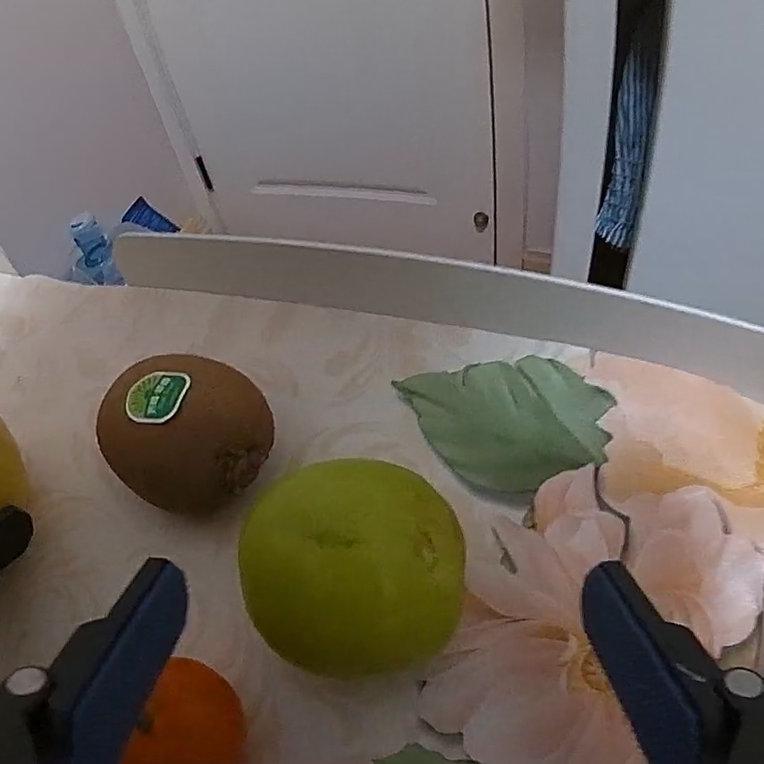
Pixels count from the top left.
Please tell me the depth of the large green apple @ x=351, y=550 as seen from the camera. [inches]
I'd say 4.1 in.
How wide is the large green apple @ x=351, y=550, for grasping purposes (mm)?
I'd estimate 48 mm.
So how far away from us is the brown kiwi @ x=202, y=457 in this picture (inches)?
5.7 in.
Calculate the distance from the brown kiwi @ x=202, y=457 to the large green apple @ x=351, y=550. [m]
roughly 0.061 m
